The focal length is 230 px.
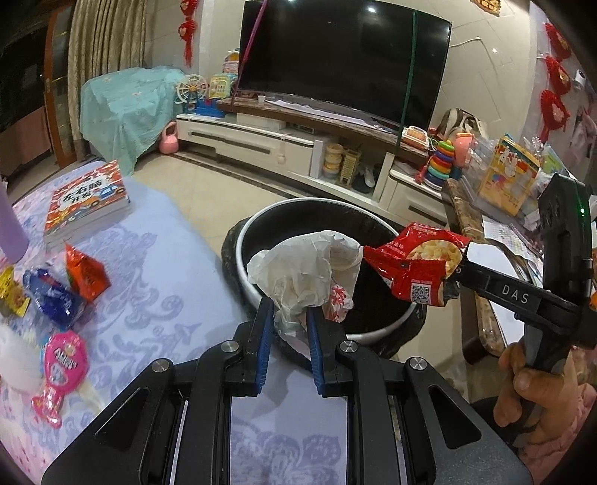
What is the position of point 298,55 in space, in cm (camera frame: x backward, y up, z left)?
(-96.9, 107.0, -6.3)

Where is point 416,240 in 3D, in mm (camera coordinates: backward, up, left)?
(-155, 4, -98)

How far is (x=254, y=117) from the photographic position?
3.941 ft

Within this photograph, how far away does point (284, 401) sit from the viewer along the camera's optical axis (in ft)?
0.480

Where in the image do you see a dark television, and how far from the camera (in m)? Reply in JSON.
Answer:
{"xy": [343, 60], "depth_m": 0.886}

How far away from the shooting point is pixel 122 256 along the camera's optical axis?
0.747ft

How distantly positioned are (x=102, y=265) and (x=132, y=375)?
0.392 ft

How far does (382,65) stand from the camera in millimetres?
805

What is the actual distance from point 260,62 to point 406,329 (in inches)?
59.66

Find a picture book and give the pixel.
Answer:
(88, 203)

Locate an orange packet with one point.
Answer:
(88, 274)

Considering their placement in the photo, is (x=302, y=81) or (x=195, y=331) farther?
(x=302, y=81)

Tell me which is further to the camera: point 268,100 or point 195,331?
point 268,100

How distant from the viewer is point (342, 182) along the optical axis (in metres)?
1.199

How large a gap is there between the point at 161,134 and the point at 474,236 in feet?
6.457

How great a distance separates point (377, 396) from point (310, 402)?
125 millimetres

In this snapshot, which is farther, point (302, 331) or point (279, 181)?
point (279, 181)

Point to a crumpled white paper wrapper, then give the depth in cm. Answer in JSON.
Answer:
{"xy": [299, 272], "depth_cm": 10.4}

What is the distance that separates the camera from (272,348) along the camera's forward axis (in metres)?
0.174

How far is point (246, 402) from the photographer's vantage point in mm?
143

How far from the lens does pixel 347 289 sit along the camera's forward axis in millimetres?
114

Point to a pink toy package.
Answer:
[62, 366]

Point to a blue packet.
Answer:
(54,299)
